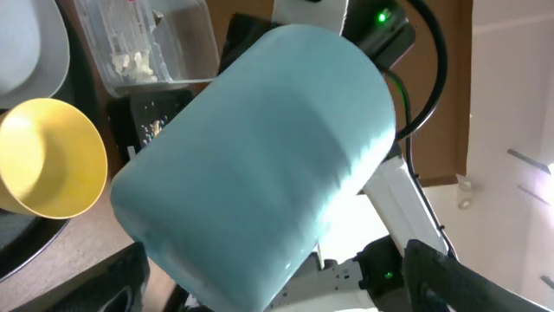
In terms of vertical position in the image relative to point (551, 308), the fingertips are further up.
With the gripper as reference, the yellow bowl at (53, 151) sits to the left.
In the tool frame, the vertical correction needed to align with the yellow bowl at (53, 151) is 6 cm down.
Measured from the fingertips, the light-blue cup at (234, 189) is 3 cm away.
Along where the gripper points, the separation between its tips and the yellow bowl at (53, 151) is 21 cm.
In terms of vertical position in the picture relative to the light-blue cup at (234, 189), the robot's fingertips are further down.
